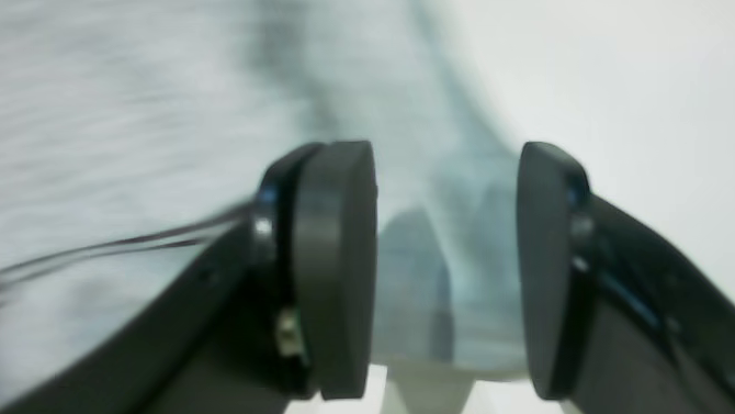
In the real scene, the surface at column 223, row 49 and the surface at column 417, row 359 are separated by 0.11 metres, point to point.
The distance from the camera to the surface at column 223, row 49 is 0.19 metres.
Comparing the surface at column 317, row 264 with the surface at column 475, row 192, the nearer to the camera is the surface at column 317, row 264.
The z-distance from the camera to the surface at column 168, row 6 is 0.20 metres.
